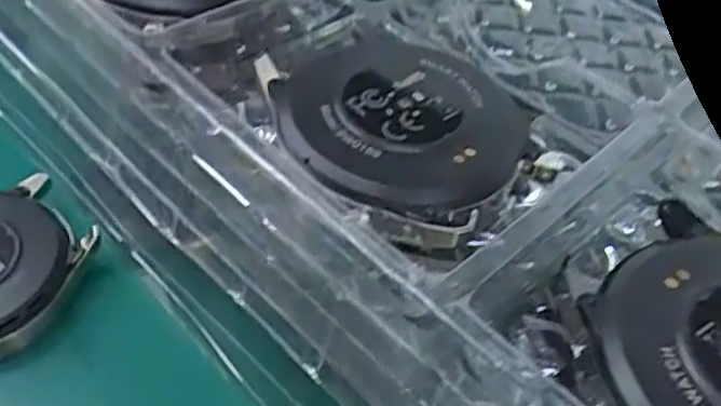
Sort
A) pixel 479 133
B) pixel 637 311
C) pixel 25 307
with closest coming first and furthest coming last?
pixel 637 311 < pixel 479 133 < pixel 25 307

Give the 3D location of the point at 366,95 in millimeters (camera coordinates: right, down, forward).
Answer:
(1, -19, 123)

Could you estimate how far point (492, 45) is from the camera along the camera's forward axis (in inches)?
6.17

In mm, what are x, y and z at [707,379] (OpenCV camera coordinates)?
(46, 23, 92)

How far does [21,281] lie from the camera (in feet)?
0.520

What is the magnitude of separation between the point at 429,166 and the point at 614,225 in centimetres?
3.6

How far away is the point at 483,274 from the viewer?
10.6 centimetres

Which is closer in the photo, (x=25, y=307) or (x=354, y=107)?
(x=354, y=107)

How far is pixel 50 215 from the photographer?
0.585 ft

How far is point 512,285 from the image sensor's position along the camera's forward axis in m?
0.109

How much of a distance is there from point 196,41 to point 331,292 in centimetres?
6.0

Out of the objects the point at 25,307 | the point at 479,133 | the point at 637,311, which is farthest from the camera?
the point at 25,307

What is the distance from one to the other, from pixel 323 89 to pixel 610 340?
6.3cm

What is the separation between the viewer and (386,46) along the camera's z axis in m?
0.135

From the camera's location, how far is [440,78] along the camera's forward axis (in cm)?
13.0

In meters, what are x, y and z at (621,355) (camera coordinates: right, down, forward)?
(0.036, 0.021, 0.095)

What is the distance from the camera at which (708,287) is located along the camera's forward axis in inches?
4.00

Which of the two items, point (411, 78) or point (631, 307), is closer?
point (631, 307)

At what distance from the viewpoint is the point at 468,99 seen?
4.98 inches

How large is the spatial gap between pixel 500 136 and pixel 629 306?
0.037 meters

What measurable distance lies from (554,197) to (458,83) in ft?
0.094

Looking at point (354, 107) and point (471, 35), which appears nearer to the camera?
point (354, 107)
